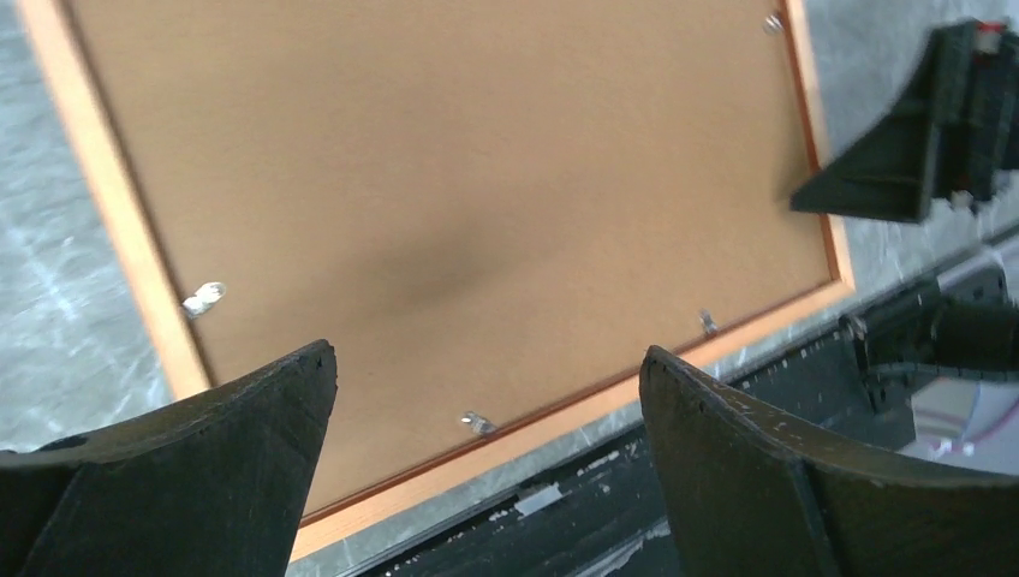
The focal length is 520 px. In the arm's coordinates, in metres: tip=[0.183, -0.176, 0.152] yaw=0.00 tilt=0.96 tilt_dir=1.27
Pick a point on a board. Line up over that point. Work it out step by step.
Board: at (472, 185)
Spot straight below the gripper: (393, 325)
Gap right in the image ≈ 0.043 m
Gap up in the image ≈ 0.079 m
Image right, in the arm's axes = (cos(yaw), sin(yaw)) = (cos(0.00), sin(0.00)) = (1.000, 0.000)
Image up, in the arm's axes = (-sin(yaw), cos(yaw)) = (0.000, 1.000)
Move = gap right × image right + gap up × image up = 0.043 × (1.000, 0.000) + 0.079 × (0.000, 1.000) = (0.043, 0.079) m
Goal = tip + move = (0.183, -0.176) + (0.043, 0.079) = (0.226, -0.097) m
Length of the move = √(0.043² + 0.079²) = 0.090 m
Lined up before moving (within 0.02 m)? 0.090 ≥ 0.02, so no
